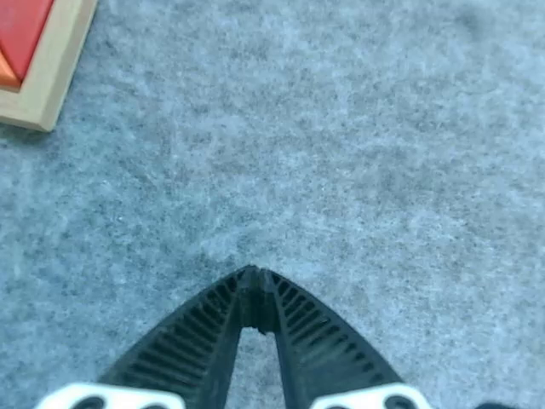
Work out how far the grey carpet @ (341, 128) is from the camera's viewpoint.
144 millimeters
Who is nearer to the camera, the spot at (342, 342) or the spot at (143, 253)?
the spot at (342, 342)
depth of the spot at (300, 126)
144 millimeters
